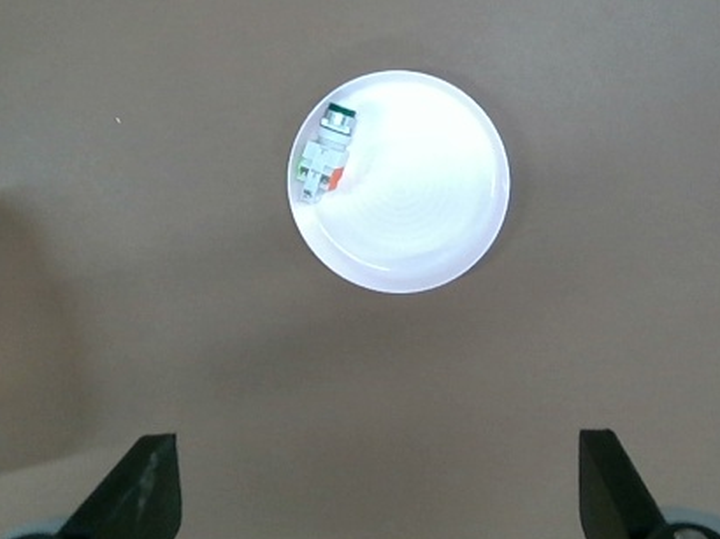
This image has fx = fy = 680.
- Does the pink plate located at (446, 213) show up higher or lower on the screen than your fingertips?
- higher
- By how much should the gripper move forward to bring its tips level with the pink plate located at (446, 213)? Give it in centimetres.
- 40.9 cm
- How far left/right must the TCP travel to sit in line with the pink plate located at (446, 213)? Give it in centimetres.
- 3.4 cm right
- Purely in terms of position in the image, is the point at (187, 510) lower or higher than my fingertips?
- lower
